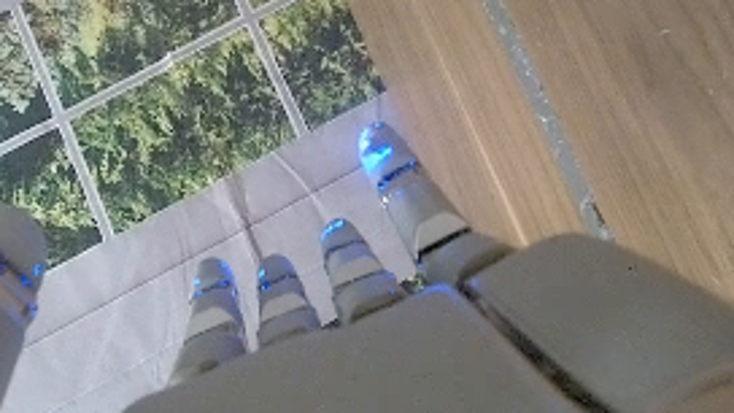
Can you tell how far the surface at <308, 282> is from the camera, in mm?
547 millimeters

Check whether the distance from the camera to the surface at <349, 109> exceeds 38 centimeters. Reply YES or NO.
YES

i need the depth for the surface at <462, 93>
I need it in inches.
15.6 inches

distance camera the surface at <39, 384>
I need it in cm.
50.5 centimeters

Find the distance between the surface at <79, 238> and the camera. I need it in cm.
52.1 centimeters

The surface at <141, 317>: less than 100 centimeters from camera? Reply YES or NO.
YES

